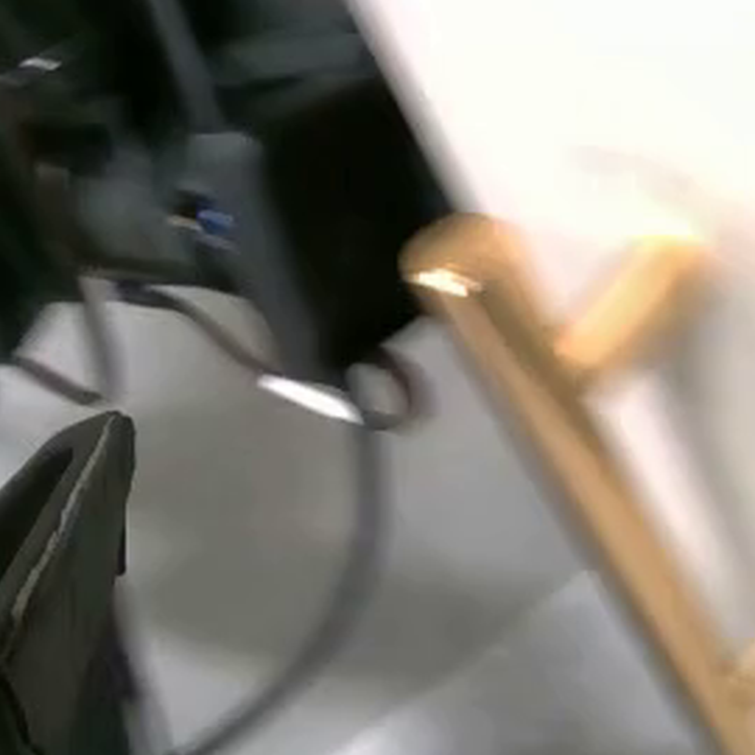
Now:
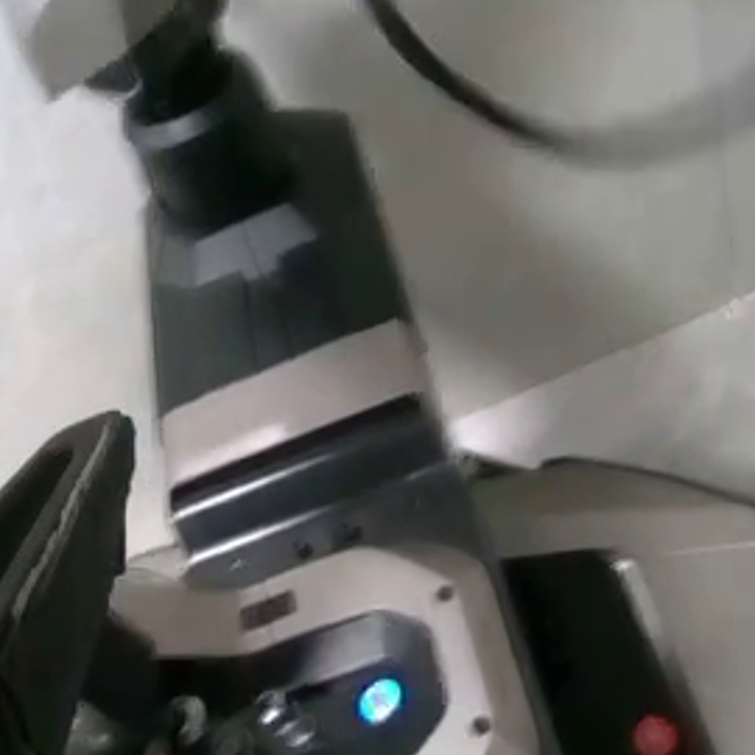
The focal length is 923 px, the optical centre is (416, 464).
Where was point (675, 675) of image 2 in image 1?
out of view
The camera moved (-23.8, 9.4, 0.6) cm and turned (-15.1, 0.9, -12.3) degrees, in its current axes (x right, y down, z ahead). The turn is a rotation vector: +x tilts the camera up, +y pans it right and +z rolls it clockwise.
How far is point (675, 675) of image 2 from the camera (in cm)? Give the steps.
In image 1: out of view, so can't triangulate
Depth by eye ~ 64.8 cm
